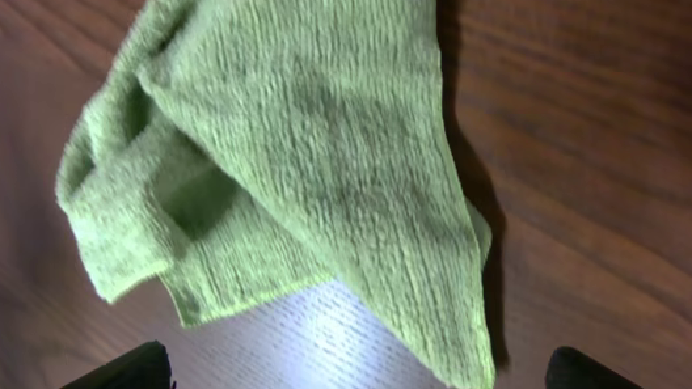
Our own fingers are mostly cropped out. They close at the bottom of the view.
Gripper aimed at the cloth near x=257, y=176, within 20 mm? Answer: No.
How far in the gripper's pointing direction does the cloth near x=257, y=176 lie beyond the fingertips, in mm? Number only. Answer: 92
